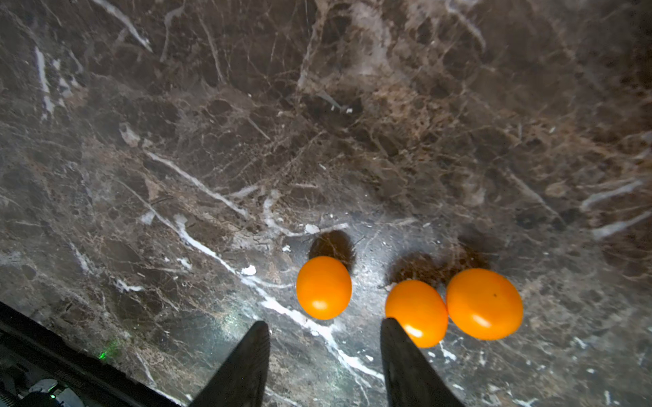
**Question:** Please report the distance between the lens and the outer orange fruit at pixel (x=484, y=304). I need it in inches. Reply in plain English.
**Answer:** The camera is 4.3 in from the outer orange fruit at pixel (x=484, y=304).

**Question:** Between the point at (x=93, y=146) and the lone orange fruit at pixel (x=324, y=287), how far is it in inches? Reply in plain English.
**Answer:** Around 7.5 in, point to point.

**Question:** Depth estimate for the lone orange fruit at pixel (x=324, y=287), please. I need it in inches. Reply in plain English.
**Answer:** I'd estimate 4.9 in.

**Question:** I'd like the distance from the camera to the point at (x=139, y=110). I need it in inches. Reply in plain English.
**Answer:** It's 5.9 in away.

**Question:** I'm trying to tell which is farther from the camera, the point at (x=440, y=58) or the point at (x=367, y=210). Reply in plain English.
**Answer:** The point at (x=367, y=210), I'd say.

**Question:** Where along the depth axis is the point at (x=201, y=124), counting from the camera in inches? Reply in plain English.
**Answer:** Roughly 5.7 in.

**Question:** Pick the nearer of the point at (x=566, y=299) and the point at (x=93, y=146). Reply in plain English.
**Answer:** I'd say the point at (x=566, y=299).

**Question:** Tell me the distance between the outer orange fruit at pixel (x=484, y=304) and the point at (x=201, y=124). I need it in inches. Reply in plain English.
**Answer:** Approximately 7.2 in.

